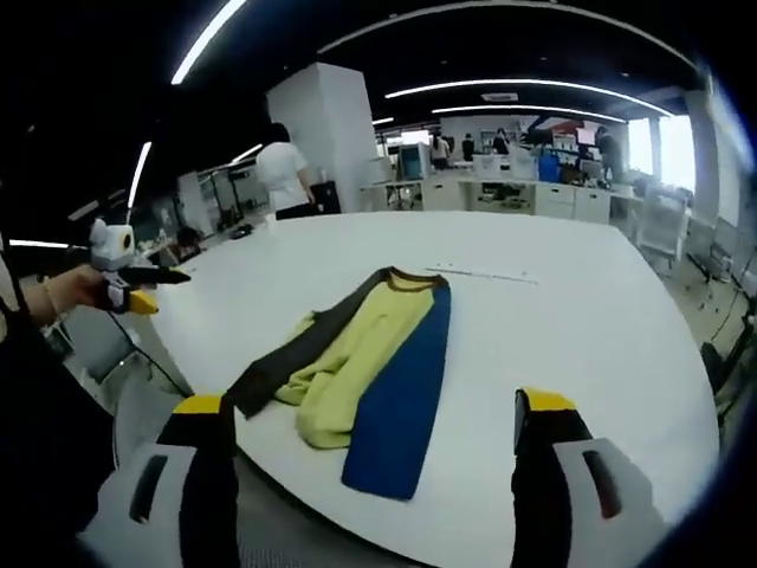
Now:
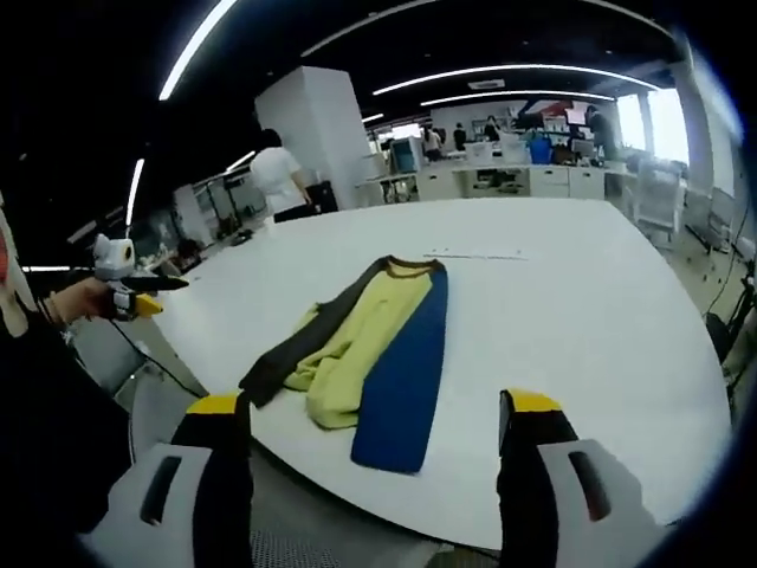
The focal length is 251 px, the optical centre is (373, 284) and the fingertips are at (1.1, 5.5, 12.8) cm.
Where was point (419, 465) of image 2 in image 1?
[412, 492]
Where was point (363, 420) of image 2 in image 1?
[356, 442]
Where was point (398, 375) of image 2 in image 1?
[394, 397]
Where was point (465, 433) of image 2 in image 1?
[461, 460]
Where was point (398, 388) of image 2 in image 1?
[394, 410]
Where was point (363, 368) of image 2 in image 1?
[359, 386]
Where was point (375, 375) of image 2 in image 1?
[371, 395]
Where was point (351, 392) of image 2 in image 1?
[345, 411]
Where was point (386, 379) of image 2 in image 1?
[382, 399]
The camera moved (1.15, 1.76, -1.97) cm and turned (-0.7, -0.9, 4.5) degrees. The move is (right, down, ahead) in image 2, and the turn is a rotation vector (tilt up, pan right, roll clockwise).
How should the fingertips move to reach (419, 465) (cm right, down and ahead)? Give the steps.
In image 1: (412, 492)
Lens distortion: too large to triangulate
Depth: about 21.6 cm
Right of the camera: about 5.0 cm
Down from the camera: about 19.7 cm
Offset = (right, down, depth) - fingertips = (5.0, 19.7, 21.6) - (1.1, 5.5, 12.8) = (3.9, 14.2, 8.8) cm
Between the fingers? no
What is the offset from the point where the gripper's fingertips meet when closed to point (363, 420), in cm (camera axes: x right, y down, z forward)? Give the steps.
In image 1: (356, 442)
Lens distortion: too large to triangulate
Depth: about 27.7 cm
Right of the camera: about -1.2 cm
Down from the camera: about 16.8 cm
Offset = (right, down, depth) - fingertips = (-1.2, 16.8, 27.7) - (1.1, 5.5, 12.8) = (-2.3, 11.3, 14.9) cm
Between the fingers? no
